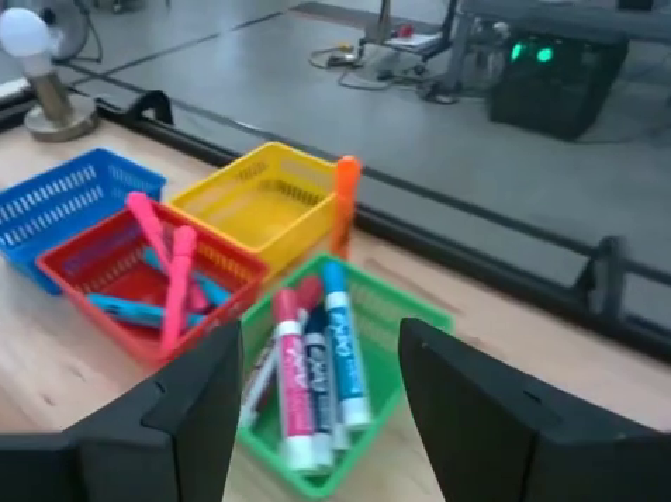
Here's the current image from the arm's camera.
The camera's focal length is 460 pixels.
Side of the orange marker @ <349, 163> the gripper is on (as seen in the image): left
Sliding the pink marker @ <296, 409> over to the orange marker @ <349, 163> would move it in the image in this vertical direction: up.
